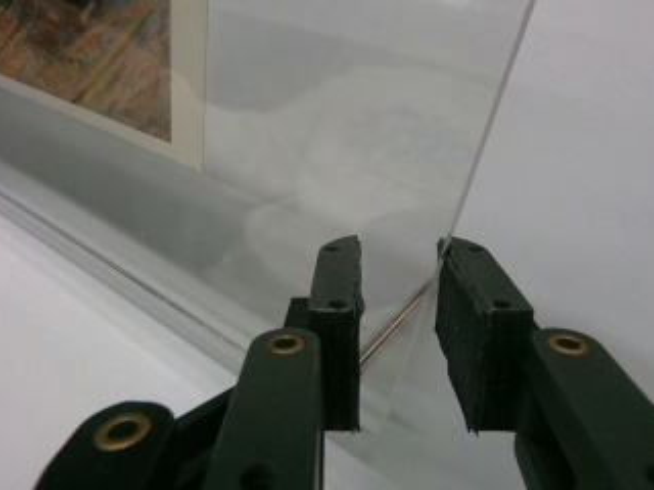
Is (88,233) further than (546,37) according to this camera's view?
No

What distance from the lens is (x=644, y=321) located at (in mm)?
155

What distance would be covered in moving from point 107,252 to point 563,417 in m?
0.195

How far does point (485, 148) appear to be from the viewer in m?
0.221

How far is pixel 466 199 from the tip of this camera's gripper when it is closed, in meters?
0.105

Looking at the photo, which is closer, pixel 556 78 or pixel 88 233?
pixel 88 233

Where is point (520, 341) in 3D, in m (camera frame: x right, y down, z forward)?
(0.033, 0.016, 0.073)

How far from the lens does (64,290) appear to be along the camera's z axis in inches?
7.36

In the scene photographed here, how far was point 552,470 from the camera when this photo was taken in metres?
0.062

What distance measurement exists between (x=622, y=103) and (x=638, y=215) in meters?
0.088

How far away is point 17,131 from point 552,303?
29.2 centimetres

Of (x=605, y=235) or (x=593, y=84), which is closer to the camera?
(x=605, y=235)

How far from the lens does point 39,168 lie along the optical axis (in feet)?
0.788

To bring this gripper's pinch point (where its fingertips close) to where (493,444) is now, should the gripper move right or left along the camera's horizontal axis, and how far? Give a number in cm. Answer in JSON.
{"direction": "right", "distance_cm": 3.5}

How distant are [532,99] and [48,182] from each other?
0.861ft

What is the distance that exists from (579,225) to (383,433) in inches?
4.85

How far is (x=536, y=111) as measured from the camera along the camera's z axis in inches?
9.35

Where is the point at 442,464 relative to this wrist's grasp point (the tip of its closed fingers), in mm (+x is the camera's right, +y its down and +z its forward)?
(18, 61, 22)

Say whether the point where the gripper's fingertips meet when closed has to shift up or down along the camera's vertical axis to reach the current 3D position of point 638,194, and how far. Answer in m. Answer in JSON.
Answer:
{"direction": "up", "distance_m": 0.030}

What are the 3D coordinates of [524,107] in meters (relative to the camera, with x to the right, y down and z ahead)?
(0.110, -0.077, 0.240)

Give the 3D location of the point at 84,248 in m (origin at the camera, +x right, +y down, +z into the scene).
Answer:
(-0.106, 0.001, 0.203)

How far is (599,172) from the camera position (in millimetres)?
204

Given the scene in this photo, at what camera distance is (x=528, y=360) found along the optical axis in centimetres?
7.0

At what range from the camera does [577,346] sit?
69 millimetres

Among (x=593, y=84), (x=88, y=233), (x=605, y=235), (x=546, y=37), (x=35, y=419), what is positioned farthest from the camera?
(x=546, y=37)

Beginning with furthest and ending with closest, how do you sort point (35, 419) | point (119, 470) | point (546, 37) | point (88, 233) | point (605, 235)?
point (546, 37) → point (88, 233) → point (605, 235) → point (35, 419) → point (119, 470)

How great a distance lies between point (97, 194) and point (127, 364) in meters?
0.101
